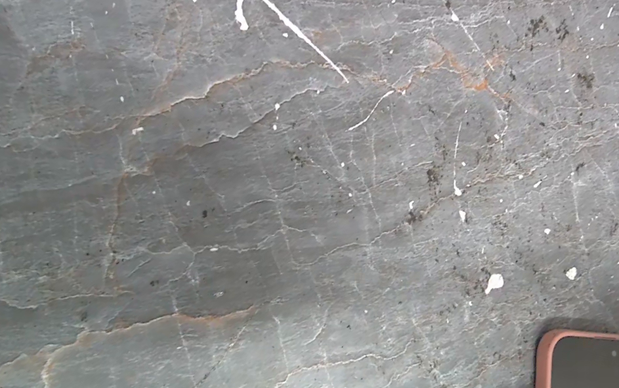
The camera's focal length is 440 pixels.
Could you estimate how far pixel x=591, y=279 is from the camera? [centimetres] about 23.8 centimetres
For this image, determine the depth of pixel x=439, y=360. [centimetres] about 21.5 centimetres
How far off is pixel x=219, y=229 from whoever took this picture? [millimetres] about 208 millimetres
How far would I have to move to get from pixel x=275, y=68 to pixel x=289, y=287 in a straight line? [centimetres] about 10.0 centimetres
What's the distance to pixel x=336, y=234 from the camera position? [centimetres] about 21.6 centimetres
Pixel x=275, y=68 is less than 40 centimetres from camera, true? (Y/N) Y
